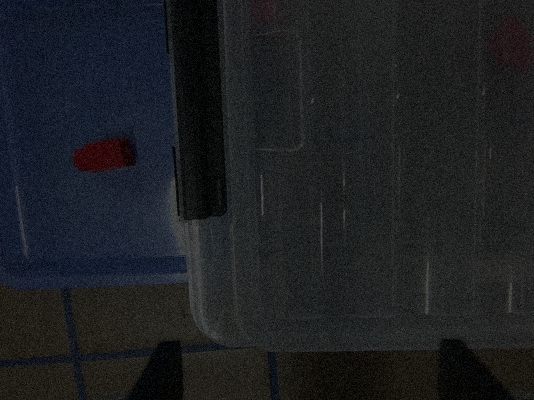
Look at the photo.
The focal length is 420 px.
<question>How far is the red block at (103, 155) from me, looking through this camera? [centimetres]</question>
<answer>45.2</answer>
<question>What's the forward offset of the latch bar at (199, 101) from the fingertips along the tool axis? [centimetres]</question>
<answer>15.8</answer>
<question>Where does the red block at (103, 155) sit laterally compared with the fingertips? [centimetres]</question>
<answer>left: 20.2</answer>
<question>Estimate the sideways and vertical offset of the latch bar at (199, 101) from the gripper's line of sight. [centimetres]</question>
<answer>left: 7.1 / up: 10.9</answer>
